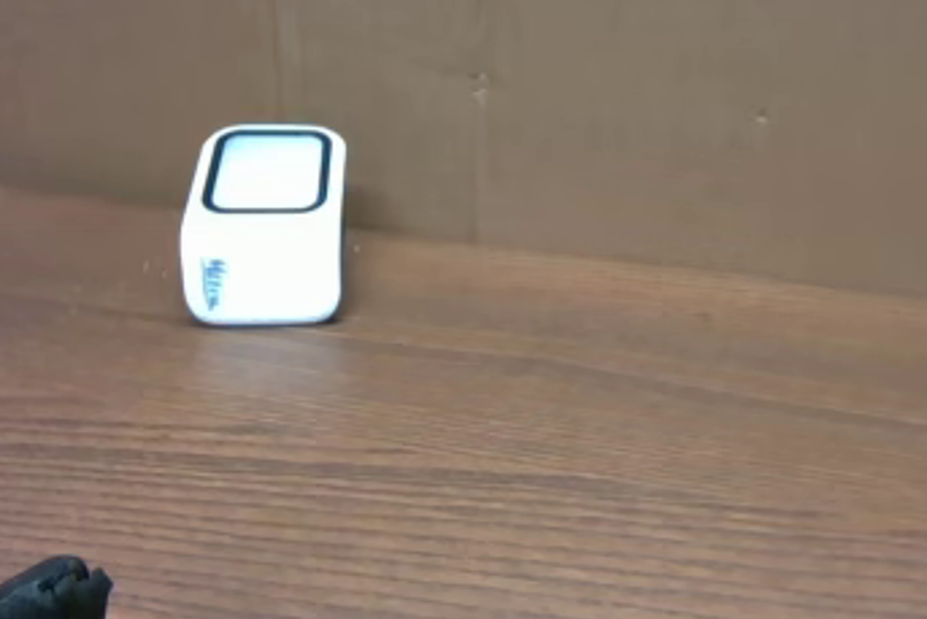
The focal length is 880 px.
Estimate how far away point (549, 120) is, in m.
0.609
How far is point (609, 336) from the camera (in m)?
0.536
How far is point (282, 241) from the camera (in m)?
0.504
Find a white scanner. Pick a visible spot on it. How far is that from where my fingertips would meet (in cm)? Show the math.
Where the fingertips would meet: at (566, 607), depth ~ 9.5 cm
White scanner: at (268, 225), depth ~ 50.7 cm
Forward = object depth - fingertip depth = 50.7 - 9.5 = 41.2 cm
Right of the fingertips ~ -17.3 cm
Down from the fingertips ~ -7.0 cm
Straight-line distance = sqrt(forward**2 + right**2 + down**2) = sqrt(41.2**2 + (-17.3)**2 + (-7.0)**2) = 45.2 cm
